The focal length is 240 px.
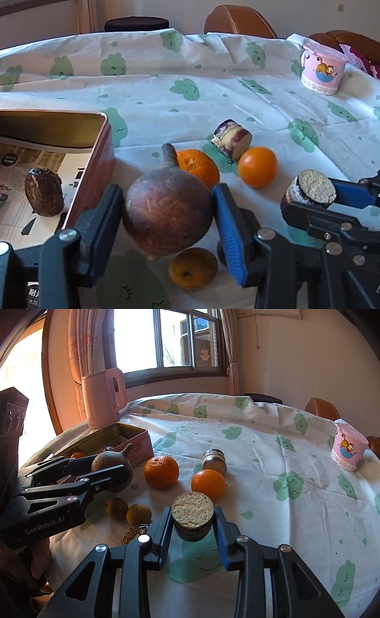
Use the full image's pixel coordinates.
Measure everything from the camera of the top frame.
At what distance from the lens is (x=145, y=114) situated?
27.9 cm

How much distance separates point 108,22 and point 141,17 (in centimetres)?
40.5

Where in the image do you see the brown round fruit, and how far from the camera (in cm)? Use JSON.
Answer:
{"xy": [168, 209], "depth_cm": 9.8}

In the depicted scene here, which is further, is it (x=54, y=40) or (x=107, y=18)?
(x=107, y=18)

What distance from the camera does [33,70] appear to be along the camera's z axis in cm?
32.0

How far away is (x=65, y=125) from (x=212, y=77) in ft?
0.901

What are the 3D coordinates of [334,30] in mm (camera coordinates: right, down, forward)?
(1789, -1410, 2154)

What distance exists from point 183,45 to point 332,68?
0.294 m

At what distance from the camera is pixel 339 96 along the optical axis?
1.358 feet

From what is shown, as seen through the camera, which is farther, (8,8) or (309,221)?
(8,8)

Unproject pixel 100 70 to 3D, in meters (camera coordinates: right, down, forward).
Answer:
(-0.150, -0.140, 0.357)

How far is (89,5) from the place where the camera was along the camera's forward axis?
1.757m

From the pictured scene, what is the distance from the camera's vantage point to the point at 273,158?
199mm

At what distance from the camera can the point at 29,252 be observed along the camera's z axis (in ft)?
0.220

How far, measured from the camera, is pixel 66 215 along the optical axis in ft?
0.511

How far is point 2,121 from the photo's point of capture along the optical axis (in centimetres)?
18.8

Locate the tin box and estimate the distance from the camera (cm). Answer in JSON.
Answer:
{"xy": [97, 144], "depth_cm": 16.0}

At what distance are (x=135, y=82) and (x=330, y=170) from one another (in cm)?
30.2

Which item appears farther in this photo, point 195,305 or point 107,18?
point 107,18
